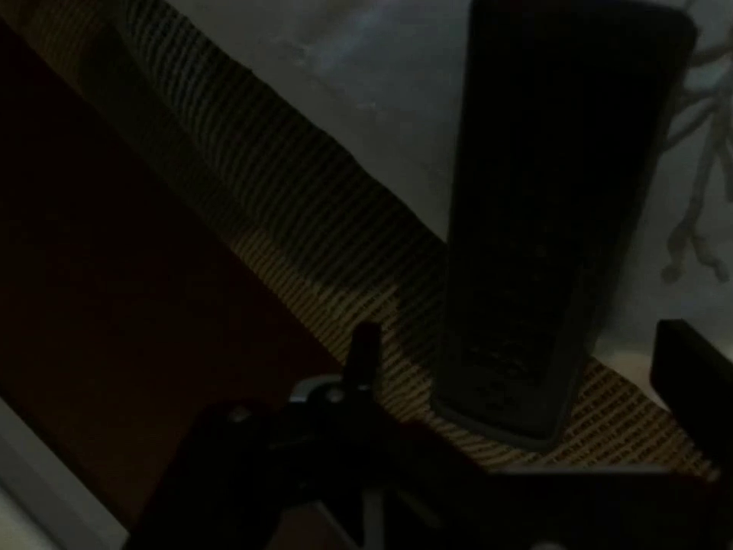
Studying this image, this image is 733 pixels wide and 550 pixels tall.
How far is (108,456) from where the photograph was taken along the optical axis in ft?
1.39

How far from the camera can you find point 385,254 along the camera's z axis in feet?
0.78

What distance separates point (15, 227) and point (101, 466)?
19.2 centimetres

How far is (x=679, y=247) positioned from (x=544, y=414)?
7.3cm

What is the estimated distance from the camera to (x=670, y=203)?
15.8 centimetres

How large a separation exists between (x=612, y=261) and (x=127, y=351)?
1.281 feet

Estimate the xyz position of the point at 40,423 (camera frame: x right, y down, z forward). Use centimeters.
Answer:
(-22.9, 10.5, 41.8)

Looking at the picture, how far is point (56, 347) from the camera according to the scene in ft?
1.43

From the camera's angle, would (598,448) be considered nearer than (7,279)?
Yes

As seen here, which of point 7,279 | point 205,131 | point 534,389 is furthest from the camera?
point 7,279

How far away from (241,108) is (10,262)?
29.6cm

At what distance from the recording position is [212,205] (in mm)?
344

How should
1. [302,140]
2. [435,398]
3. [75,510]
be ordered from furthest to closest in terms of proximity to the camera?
[75,510] > [302,140] > [435,398]

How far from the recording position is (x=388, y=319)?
0.26 metres

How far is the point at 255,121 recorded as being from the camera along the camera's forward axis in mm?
243

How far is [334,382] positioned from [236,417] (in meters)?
0.02

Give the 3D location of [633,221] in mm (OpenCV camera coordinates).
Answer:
(74, -15, 149)

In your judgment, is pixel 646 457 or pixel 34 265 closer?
pixel 646 457

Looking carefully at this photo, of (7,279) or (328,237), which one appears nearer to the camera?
(328,237)

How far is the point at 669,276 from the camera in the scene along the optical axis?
16.4 cm

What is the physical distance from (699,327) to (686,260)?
0.073 feet

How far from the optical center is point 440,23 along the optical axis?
0.15m

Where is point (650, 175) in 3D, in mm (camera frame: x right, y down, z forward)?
(75, -26, 142)
